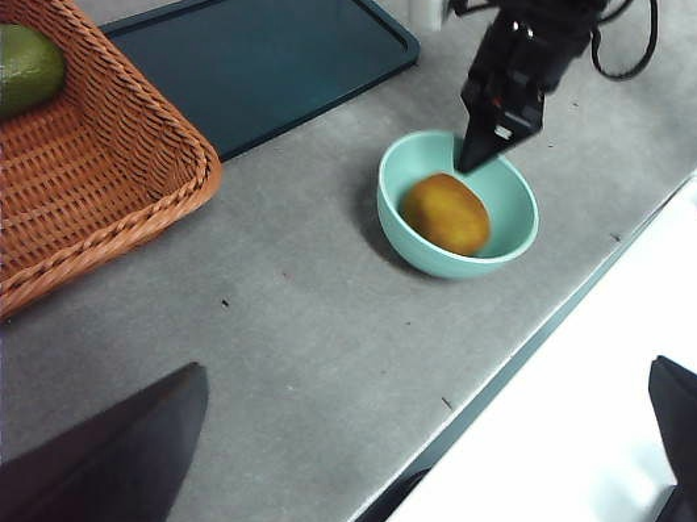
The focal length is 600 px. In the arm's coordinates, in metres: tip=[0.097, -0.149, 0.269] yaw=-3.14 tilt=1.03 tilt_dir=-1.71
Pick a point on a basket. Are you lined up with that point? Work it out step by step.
Basket: at (103, 165)
Going straight down, the gripper lands: below the picture
Offset right in the picture ≈ -0.178 m
Offset up in the picture ≈ 0.235 m
Picture right, in the arm's axes = (cos(yaw), sin(yaw)) = (cos(-3.14), sin(-3.14)) = (-1.000, -0.002)
Picture up, in the arm's axes = (-sin(yaw), cos(yaw)) = (0.002, -1.000)
Move = offset right · picture right + offset up · picture up = -0.178 · (-1.000, -0.002) + 0.235 · (0.002, -1.000) = (0.178, -0.235) m
Target = tip + move = (0.097, -0.149) + (0.178, -0.235) = (0.275, -0.384) m
Length of the move = √(0.178² + (-0.235)²) = 0.295 m
Lined up (within 0.02 m)? 0.295 ≥ 0.02, so no
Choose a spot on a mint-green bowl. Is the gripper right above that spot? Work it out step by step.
Mint-green bowl: at (422, 153)
Going straight down, the gripper lands: below the picture
Offset right in the picture ≈ 0.038 m
Offset up in the picture ≈ 0.268 m
Picture right, in the arm's axes = (cos(yaw), sin(yaw)) = (cos(-3.14), sin(-3.14)) = (-1.000, -0.002)
Picture up, in the arm's axes = (-sin(yaw), cos(yaw)) = (0.002, -1.000)
Move = offset right · picture right + offset up · picture up = 0.038 · (-1.000, -0.002) + 0.268 · (0.002, -1.000) = (-0.037, -0.268) m
Target = tip + move = (0.097, -0.149) + (-0.037, -0.268) = (0.060, -0.417) m
Length of the move = √((-0.037)² + (-0.268)²) = 0.271 m
Lined up (within 0.02 m)? 0.271 ≥ 0.02, so no
